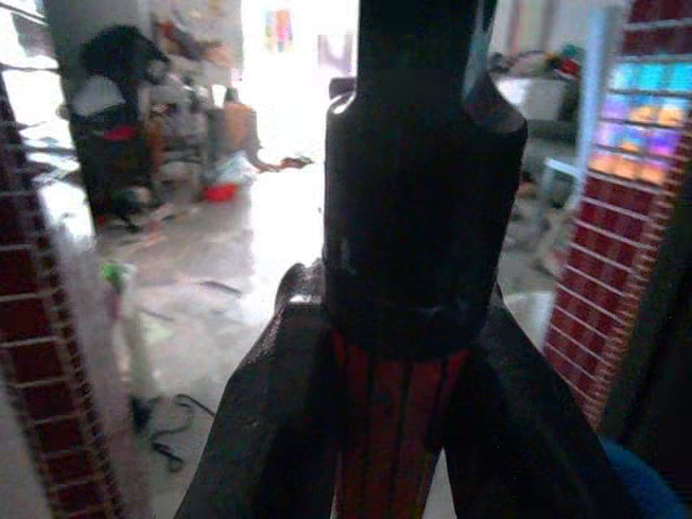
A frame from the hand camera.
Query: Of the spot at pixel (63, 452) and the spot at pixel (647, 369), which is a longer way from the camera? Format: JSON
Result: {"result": "spot at pixel (647, 369)"}
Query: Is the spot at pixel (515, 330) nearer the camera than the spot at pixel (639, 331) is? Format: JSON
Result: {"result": true}
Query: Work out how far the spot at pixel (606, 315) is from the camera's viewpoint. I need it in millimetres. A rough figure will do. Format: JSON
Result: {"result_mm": 852}
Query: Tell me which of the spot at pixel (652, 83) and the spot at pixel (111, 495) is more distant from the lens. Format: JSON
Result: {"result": "spot at pixel (652, 83)"}
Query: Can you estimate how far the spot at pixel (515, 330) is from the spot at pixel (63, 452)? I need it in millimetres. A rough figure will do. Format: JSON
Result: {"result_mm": 570}
